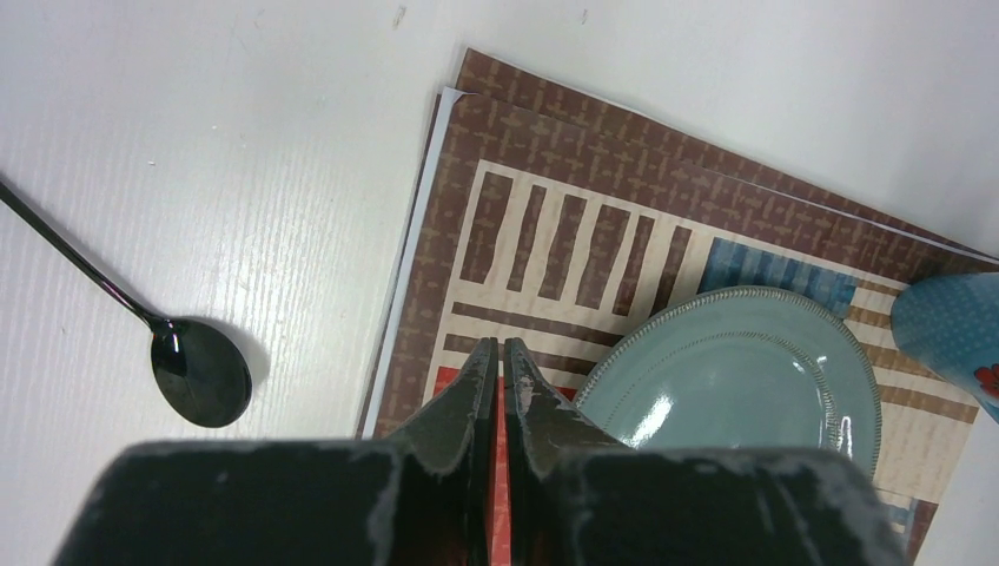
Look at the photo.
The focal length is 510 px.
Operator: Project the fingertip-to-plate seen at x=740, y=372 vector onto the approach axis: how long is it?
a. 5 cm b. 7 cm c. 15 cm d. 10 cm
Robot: b
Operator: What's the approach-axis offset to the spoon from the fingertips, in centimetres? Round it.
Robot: 4 cm
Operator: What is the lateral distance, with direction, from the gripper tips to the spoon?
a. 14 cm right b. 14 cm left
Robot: b
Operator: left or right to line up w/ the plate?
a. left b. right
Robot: b
